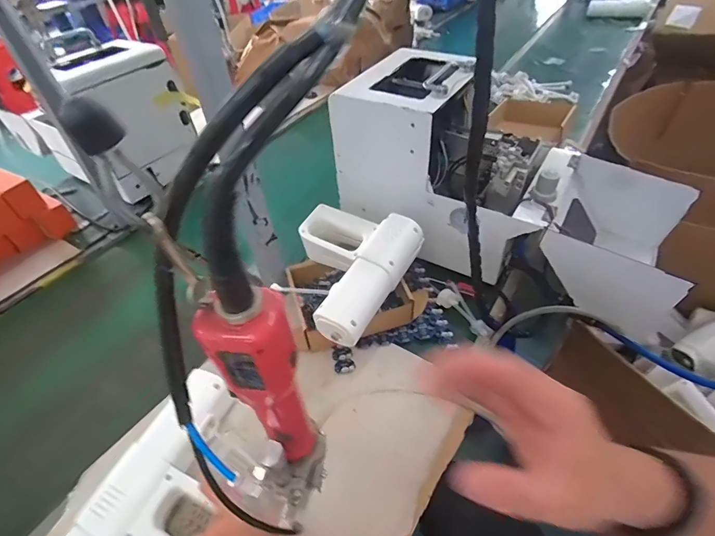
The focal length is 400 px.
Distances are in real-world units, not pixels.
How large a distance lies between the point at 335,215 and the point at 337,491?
15.10 inches

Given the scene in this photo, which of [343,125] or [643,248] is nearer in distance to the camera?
[343,125]

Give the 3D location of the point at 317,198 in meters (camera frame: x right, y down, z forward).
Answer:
(-0.127, -0.223, 1.288)

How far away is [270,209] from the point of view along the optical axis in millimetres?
1310

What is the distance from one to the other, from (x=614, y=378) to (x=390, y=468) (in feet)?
1.421

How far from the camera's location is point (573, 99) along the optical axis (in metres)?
1.140

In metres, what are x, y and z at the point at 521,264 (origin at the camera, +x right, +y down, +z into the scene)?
(0.268, -0.006, 0.658)

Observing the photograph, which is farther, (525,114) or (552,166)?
(525,114)

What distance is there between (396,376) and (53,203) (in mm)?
803

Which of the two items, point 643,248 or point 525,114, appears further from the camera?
point 525,114

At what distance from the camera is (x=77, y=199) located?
1050mm

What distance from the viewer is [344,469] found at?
46.5 centimetres

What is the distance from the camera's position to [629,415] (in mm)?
647

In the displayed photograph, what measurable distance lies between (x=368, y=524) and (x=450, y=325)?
28.6 centimetres

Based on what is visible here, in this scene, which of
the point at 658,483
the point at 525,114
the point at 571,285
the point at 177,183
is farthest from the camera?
the point at 525,114

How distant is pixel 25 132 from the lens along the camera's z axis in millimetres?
1041

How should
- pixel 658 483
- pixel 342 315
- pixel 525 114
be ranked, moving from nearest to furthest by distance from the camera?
pixel 658 483 < pixel 342 315 < pixel 525 114

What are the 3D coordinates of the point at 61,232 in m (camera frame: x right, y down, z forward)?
(-0.625, -0.074, 0.847)

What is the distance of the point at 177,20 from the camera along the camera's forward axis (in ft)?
1.298

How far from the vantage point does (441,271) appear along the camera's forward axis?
0.680m

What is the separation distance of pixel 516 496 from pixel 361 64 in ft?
4.003

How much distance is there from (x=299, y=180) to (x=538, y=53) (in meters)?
0.909

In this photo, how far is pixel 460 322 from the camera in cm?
60.7
